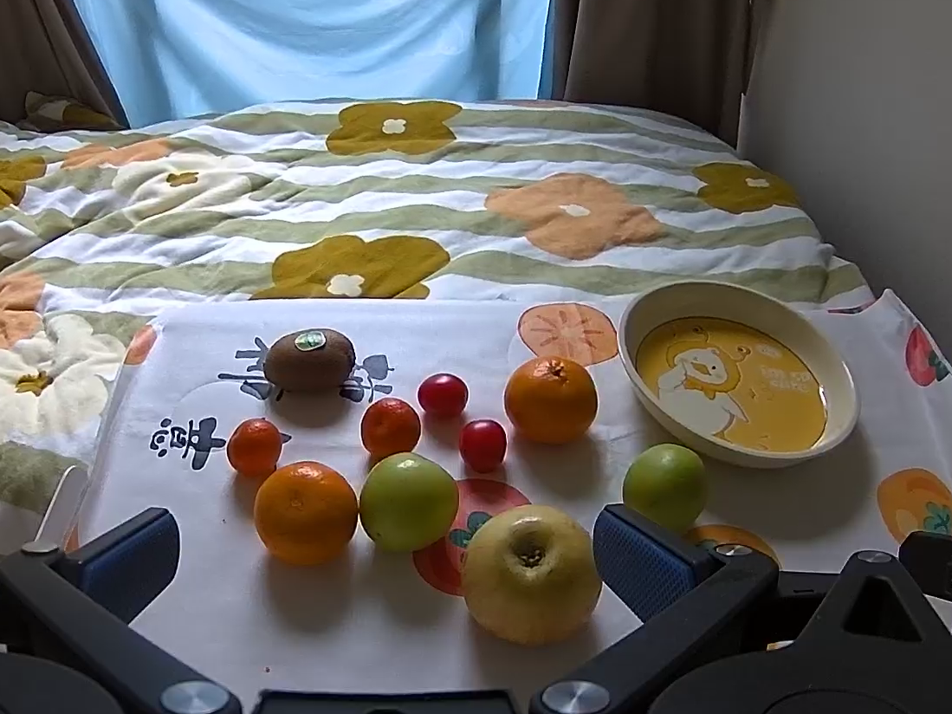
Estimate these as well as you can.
> Suppose the kiwi slid a tiny bit right within the picture. Would its on-screen distance from the yellow apple grow?
No
> In the horizontal range covered by the yellow apple and the kiwi, is the yellow apple at the left or right end?
Right
